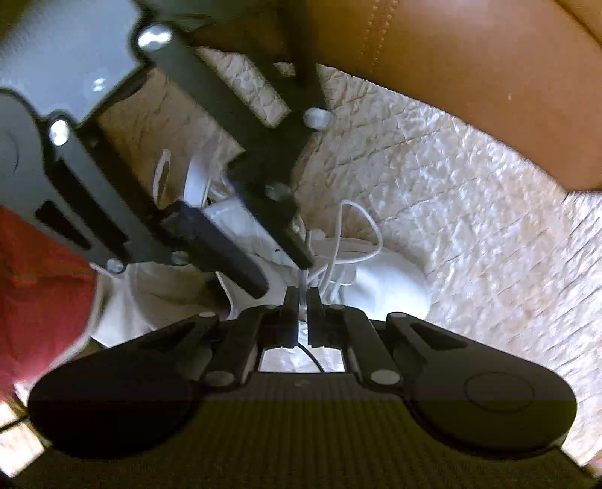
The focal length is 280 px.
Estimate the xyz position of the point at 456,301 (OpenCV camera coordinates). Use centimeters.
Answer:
(21.9, 8.5, 35.6)

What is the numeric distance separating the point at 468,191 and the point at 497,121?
13.3 centimetres

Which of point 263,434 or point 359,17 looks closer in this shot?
point 263,434

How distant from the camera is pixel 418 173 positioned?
364 millimetres

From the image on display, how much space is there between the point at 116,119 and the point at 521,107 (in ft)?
2.151

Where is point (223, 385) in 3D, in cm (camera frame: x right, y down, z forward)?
(-1.8, 3.1, 5.3)

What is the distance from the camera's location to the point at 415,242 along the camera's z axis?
35.9cm

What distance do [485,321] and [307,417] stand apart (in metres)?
0.425

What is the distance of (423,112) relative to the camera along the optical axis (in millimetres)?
369

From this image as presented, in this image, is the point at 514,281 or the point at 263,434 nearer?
the point at 263,434

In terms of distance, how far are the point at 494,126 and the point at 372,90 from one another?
0.686ft

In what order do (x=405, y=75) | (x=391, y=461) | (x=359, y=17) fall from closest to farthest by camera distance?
(x=391, y=461), (x=359, y=17), (x=405, y=75)

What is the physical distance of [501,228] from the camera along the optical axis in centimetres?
36.3

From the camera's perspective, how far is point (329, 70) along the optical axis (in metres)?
0.367

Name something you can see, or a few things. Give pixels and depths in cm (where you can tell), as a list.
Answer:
- white shoe (391, 286)
- tan leather seat (452, 75): 30.8 cm

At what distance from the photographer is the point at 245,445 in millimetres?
39

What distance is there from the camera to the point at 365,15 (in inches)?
10.84

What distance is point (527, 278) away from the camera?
360 mm
